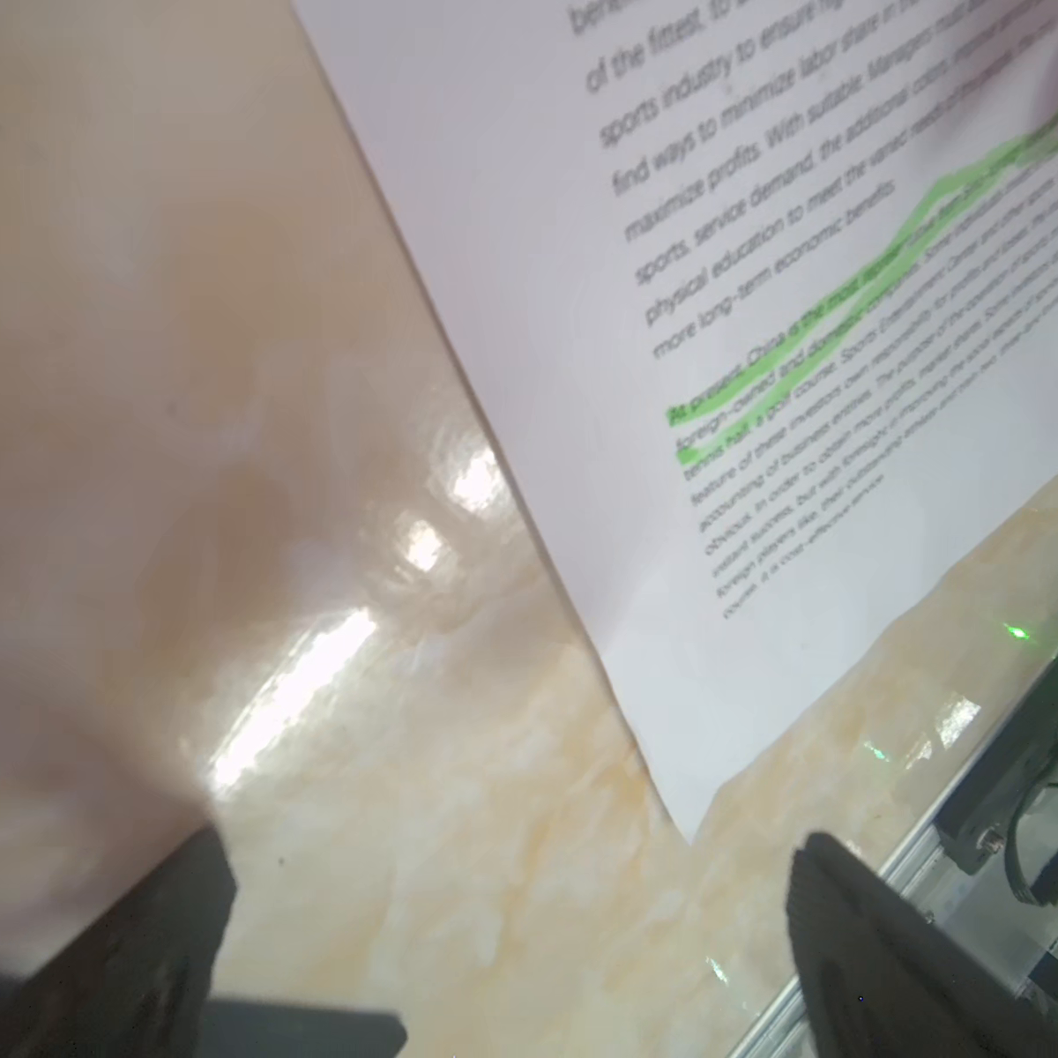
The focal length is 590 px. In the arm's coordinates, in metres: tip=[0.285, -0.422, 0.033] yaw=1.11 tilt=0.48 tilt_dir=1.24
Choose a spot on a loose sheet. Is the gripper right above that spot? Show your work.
Loose sheet: pixel (826, 367)
Going straight down, the gripper lands at: (443, 766)
Gap right in the image ≈ 0.089 m
Gap up in the image ≈ 0.064 m
Image right, in the arm's axes = (cos(yaw), sin(yaw)) = (cos(1.11), sin(1.11)) = (0.445, 0.896)
Image up, in the arm's axes = (-sin(yaw), cos(yaw)) = (-0.896, 0.445)
Move = gap right * image right + gap up * image up = 0.089 * (0.445, 0.896) + 0.064 * (-0.896, 0.445) = (-0.018, 0.108) m
New position = tip + move = (0.285, -0.422) + (-0.018, 0.108) = (0.267, -0.314) m
Length of the move = sqrt((-0.018)^2 + 0.108^2) = 0.109 m
Lined up (within 0.02 m)? 0.109 >= 0.02, so no
